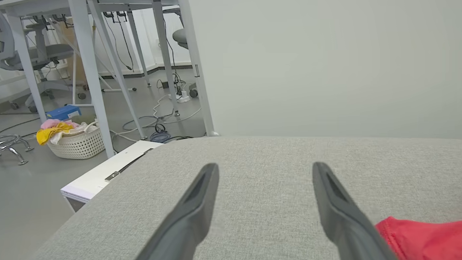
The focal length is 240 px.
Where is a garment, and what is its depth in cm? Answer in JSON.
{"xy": [44, 134], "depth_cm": 113.0}
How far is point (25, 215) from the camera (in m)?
0.93
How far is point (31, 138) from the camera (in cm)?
164.6
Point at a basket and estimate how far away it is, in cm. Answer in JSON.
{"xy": [79, 146], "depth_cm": 117.0}
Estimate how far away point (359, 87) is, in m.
0.60
